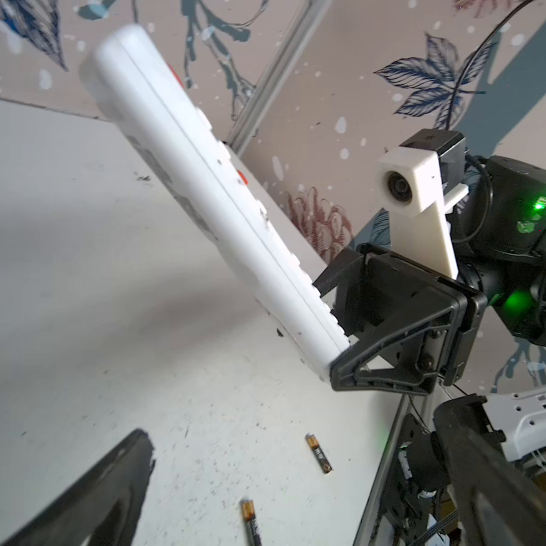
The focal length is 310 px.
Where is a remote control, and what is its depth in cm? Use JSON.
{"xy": [195, 189], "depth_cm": 9.1}
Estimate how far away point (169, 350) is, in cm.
35.3
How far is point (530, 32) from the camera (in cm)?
53.1
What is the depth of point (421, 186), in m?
0.165
